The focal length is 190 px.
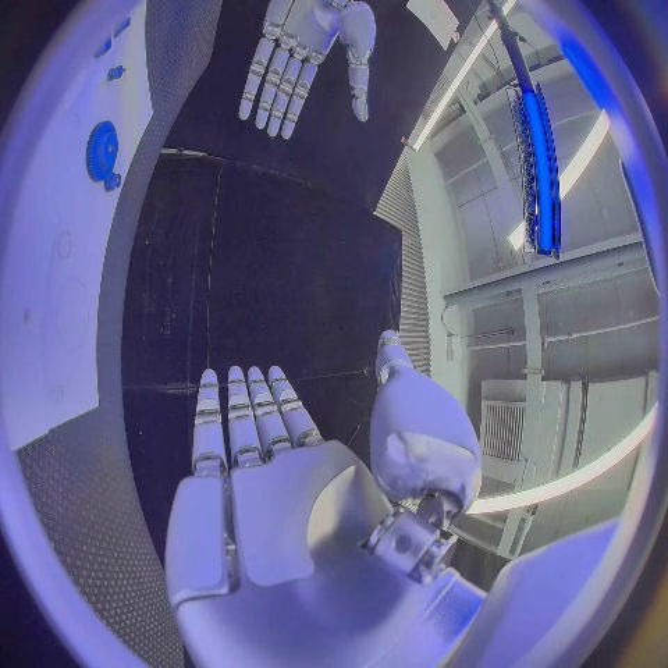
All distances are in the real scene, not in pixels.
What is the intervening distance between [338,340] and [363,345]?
0.614 ft

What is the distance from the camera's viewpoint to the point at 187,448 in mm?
590

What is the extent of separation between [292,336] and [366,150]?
894 millimetres

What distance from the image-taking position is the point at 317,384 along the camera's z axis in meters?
0.91

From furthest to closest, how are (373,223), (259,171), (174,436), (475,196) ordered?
(475,196)
(373,223)
(259,171)
(174,436)

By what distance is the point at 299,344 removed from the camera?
0.89 meters

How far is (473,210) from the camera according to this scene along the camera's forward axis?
211.5 centimetres

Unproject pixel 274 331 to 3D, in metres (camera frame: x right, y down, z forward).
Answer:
(-0.238, -0.005, 0.826)

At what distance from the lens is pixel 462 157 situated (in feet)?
6.90

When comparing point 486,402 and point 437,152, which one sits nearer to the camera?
point 486,402

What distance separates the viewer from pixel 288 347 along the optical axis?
2.812 feet

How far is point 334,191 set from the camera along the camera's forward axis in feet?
3.26

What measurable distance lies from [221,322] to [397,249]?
4.044 feet

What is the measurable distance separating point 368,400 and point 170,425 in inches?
39.25

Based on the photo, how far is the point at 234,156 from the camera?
2.210ft

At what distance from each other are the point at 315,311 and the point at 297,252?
250mm

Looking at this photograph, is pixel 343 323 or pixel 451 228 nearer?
pixel 343 323

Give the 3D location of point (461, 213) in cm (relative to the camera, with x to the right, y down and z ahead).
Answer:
(216.4, -155.5, 235.2)

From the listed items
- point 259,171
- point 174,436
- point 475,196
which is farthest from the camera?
point 475,196

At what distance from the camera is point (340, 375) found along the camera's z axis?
0.98m

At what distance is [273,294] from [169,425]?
0.64 metres

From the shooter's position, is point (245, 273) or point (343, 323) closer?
point (245, 273)

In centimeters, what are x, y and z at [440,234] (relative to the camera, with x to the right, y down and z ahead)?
(140.2, -98.5, 196.7)
